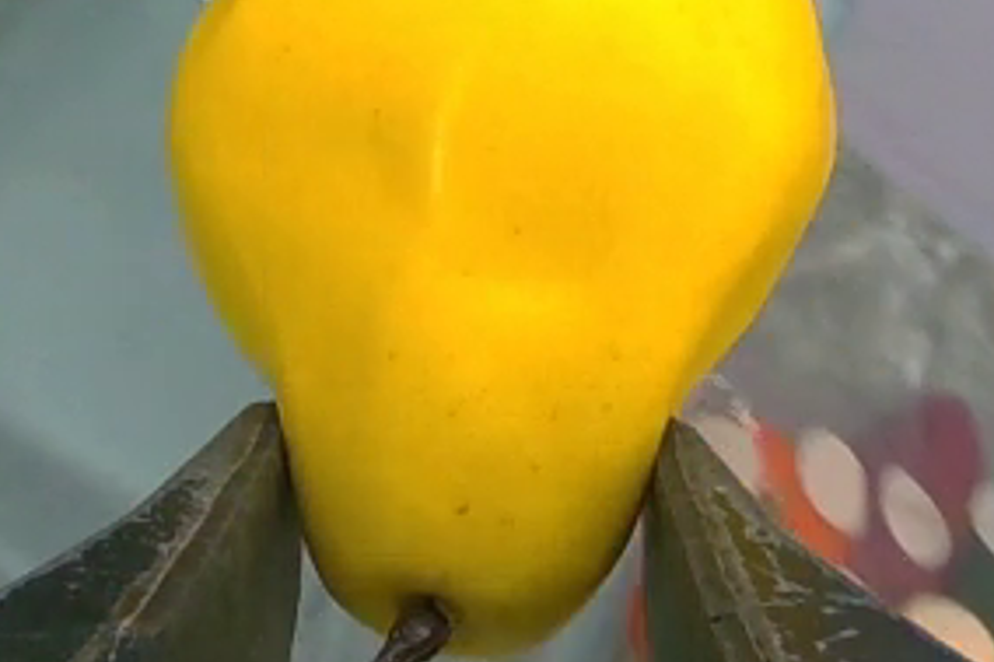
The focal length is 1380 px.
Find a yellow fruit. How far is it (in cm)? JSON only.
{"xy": [509, 117], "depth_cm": 11.9}
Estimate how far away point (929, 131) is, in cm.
53.5
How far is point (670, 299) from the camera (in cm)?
12.6
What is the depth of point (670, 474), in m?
0.129
